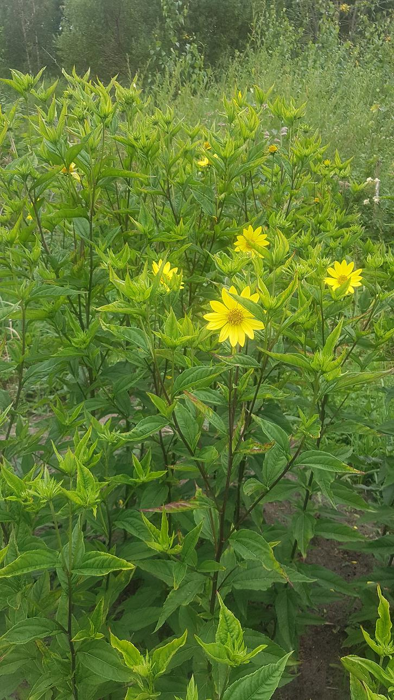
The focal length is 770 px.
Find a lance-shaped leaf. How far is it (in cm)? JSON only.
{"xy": [324, 462], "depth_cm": 91.8}
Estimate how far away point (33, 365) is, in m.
1.204
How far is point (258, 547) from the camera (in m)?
0.938
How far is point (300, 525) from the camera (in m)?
1.140
